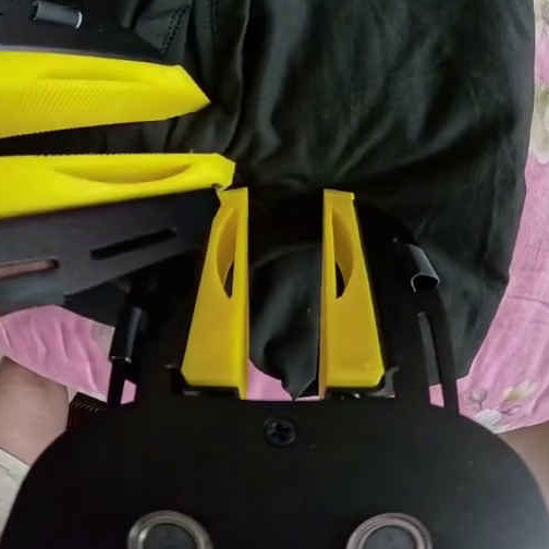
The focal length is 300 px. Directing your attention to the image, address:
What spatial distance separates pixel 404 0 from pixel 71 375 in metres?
0.452

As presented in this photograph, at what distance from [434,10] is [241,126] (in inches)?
5.48

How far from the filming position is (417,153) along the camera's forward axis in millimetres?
152

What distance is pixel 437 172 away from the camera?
0.155 meters

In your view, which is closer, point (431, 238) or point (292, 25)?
point (292, 25)

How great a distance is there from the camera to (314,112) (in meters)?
0.146

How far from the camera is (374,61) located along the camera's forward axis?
133 mm

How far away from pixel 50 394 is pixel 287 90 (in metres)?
0.581

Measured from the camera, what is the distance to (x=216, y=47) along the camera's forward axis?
130 mm

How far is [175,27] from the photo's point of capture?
0.398 ft

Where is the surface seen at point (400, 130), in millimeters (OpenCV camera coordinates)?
(71, -77, 146)

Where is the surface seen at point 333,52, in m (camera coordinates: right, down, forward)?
(0.033, -0.118, 0.132)

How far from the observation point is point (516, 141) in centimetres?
13.5

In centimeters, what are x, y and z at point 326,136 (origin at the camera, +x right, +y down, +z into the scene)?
(2.8, -7.3, 15.1)

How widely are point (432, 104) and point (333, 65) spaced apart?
0.202ft

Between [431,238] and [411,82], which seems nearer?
[411,82]

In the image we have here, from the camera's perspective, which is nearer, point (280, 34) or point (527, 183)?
point (280, 34)

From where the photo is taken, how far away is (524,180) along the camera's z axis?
0.150 m

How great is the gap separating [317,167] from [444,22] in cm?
12.1

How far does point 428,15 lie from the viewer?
4.68 inches

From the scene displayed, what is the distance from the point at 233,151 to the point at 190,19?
0.264 feet
